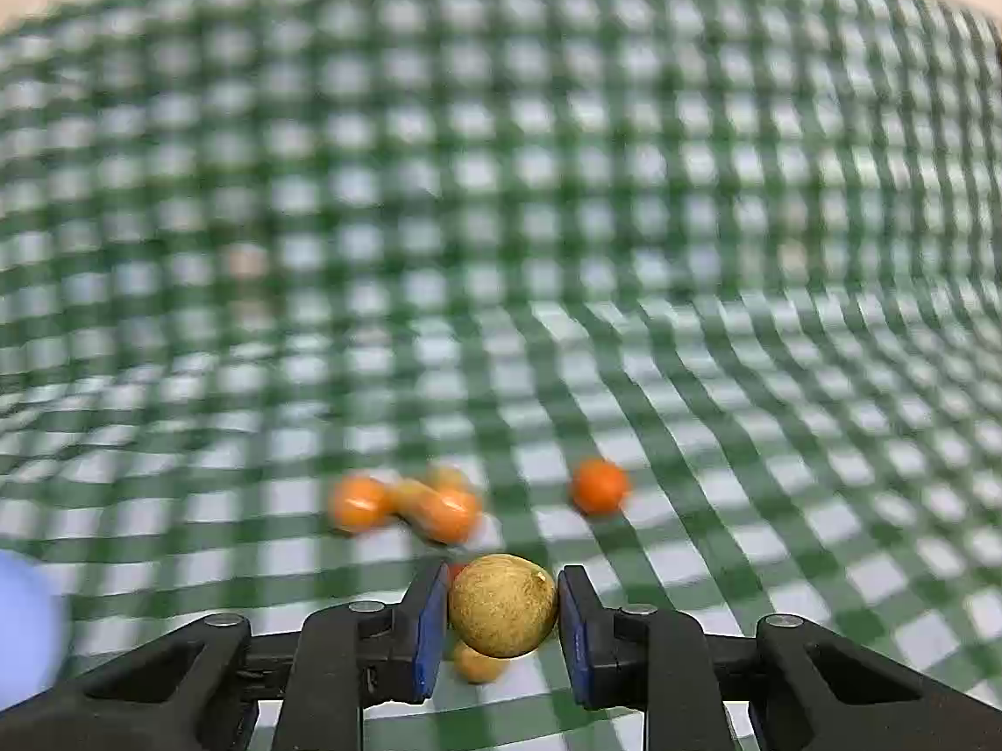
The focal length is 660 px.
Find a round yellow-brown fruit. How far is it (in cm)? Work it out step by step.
Position in the image: (501, 604)
Opposite edges: (503, 554), (503, 659)
Size in pixels = 659 − 554 = 105 px
Real size ≈ 2.1 cm
Depth = focal length × real size ÷ size in pixels = 660 × 2.1 ÷ 105 = 13.2 cm
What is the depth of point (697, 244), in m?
0.666
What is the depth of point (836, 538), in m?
0.387
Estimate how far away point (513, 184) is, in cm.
62.1
